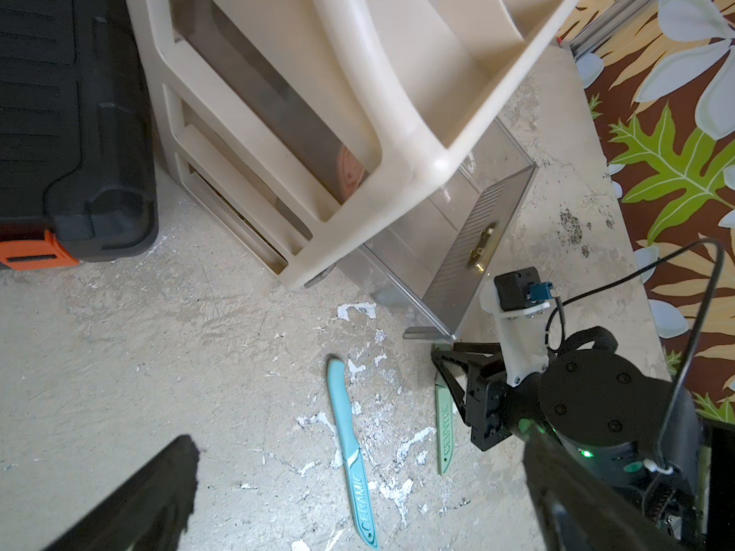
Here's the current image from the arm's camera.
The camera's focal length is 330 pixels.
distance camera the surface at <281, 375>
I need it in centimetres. The camera is 32.2 cm from the surface at <281, 375>.
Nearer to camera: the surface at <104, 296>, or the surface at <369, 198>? It looks like the surface at <369, 198> is nearer.
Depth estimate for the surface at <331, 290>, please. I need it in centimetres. It's 35.8 cm away.
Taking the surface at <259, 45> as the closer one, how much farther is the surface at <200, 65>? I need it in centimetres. It's 4.0 cm deeper.
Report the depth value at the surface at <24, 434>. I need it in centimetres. 24.2 cm from the camera.
